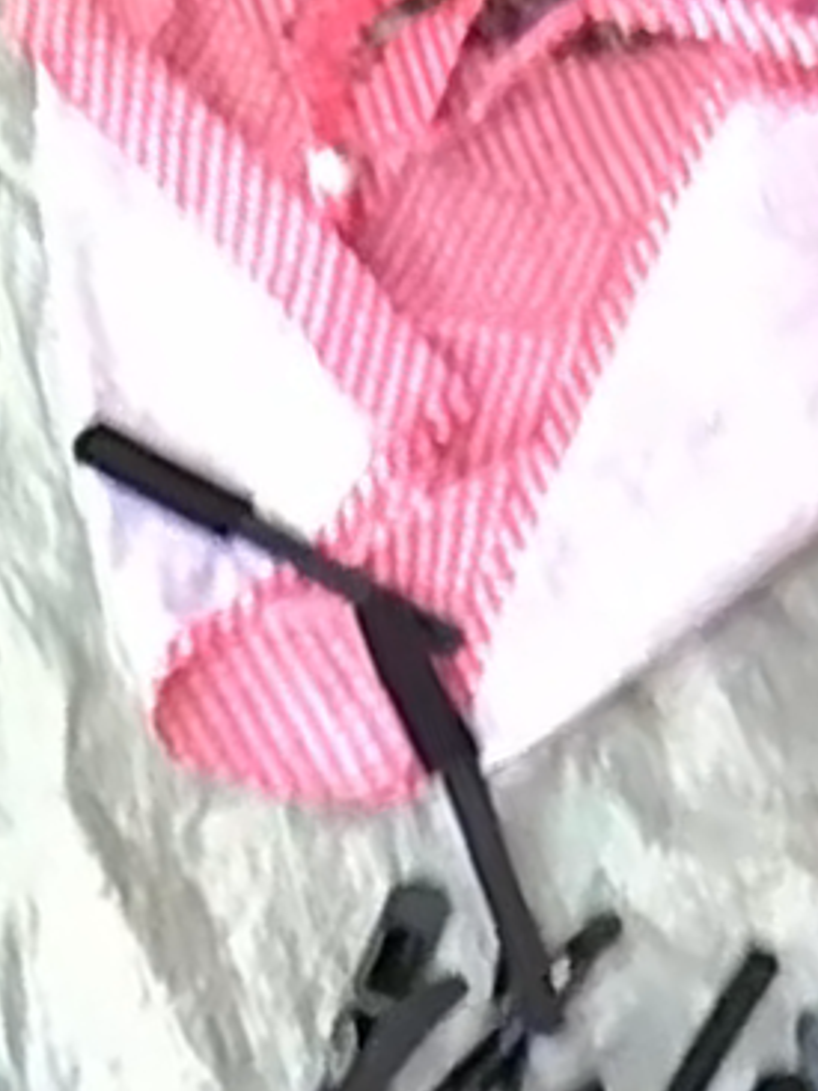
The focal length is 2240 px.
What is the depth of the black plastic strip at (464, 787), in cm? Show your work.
Endpoints: (381, 592), (554, 1027)
Real span ≈ 13.0 cm
Apparent span = √((554 − 381)² + (1027 − 592)²) = 468 px
Distance = focal length × real span / apparent span = 2240 × 13.0 / 468 = 62.2 cm
